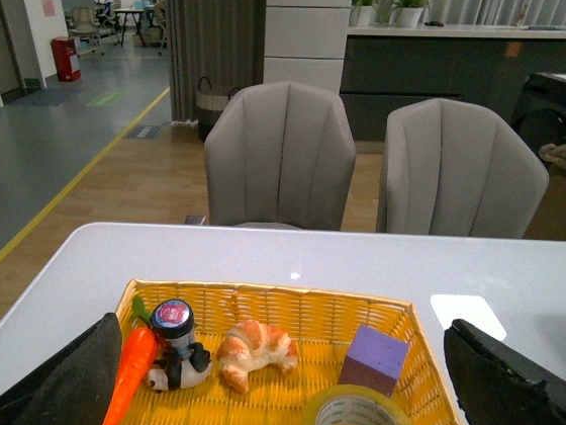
If this image had been mistakenly mirrored left-to-right, on which side of the carrot would the tape appear, right or left?
left
In image pixel coordinates, with x growing rightward, does the carrot have a smaller x value than the tape?
yes
